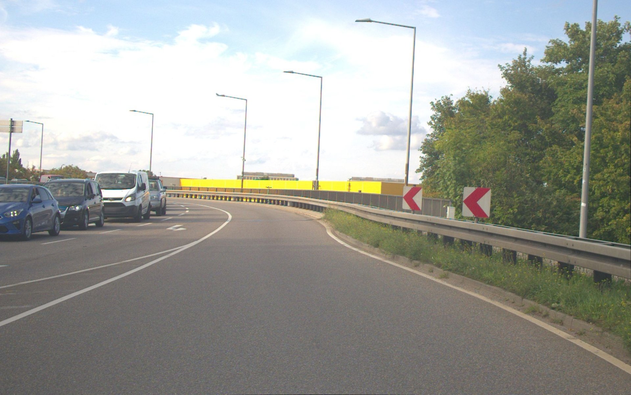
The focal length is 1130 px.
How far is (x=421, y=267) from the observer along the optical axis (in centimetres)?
1979

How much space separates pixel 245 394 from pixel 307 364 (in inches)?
52.4

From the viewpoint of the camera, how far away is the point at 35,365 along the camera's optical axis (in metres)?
9.26

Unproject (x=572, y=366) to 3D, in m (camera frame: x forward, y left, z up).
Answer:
(9.36, -2.15, -1.43)

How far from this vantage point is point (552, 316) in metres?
12.4

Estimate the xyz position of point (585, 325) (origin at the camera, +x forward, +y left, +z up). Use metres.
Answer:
(11.47, -2.77, -1.33)

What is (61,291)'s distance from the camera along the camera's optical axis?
15.1m

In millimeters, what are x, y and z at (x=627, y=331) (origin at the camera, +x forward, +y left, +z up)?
(10372, -2889, -1259)

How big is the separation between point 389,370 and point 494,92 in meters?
39.0

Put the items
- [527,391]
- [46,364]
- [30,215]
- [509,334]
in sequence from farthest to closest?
[30,215]
[509,334]
[46,364]
[527,391]

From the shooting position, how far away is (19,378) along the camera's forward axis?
8.51 meters

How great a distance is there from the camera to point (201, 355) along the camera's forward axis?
9.73 metres

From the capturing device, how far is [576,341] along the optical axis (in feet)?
35.9

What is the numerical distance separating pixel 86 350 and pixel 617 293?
5897 mm

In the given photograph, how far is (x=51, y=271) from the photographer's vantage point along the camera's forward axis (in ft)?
61.5

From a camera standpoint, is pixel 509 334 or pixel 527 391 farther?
pixel 509 334

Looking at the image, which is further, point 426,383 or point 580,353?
point 580,353

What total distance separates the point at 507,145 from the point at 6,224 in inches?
635

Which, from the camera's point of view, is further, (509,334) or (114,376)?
(509,334)

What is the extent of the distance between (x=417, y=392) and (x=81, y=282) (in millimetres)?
9584

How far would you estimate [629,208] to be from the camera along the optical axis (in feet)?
111

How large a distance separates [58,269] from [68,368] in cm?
1047

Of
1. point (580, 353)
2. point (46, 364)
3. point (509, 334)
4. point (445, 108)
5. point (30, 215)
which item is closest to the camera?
point (46, 364)
